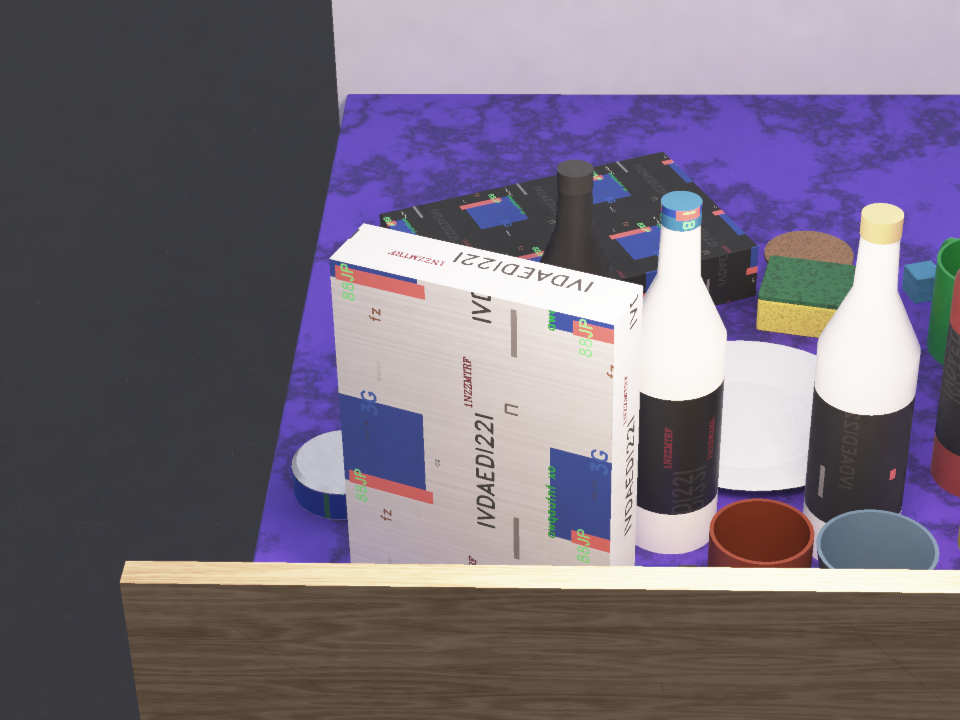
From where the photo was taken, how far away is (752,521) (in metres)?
1.580

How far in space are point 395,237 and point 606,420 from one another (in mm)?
200

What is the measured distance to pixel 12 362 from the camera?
3087 millimetres

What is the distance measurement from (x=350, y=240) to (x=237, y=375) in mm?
1607

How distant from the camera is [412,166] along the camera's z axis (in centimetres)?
217.9

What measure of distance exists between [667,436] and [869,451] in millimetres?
152

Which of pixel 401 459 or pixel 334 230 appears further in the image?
pixel 334 230

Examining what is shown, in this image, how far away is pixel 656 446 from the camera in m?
1.596

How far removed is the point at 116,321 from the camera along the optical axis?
317.3 cm

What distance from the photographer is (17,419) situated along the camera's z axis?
2.968m

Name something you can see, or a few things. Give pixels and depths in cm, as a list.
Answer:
- cube [919, 281]: 193.0 cm
- box [484, 405]: 145.9 cm

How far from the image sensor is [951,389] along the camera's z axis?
1.663m

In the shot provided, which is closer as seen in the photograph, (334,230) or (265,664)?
(265,664)

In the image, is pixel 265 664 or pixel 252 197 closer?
pixel 265 664

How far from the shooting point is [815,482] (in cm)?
160.9

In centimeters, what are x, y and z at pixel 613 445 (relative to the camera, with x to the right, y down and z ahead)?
(9.2, 5.9, 143.1)

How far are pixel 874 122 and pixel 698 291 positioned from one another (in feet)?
2.531

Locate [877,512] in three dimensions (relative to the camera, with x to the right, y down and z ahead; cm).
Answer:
(29.9, 11.5, 156.8)
